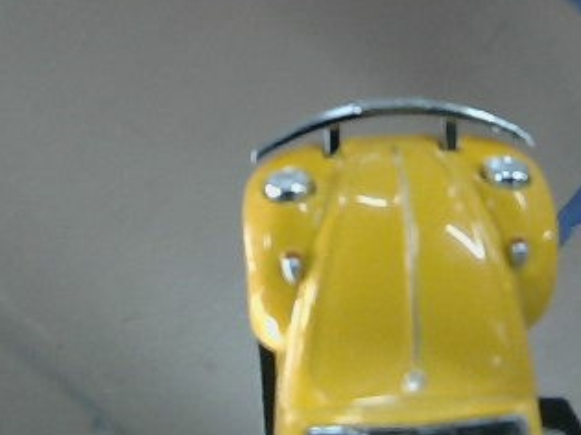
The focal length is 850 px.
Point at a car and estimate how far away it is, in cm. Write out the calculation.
Pixel: (401, 249)
Endpoints: (257, 339), (526, 339)
Size in pixels = 526 - 257 = 269 px
Physical size ≈ 4.2 cm
Distance = focal length * physical size / size in pixels = 850 * 4.2 / 269 = 13.3 cm
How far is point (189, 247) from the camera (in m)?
0.341
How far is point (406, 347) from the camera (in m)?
0.124
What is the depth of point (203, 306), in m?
0.345
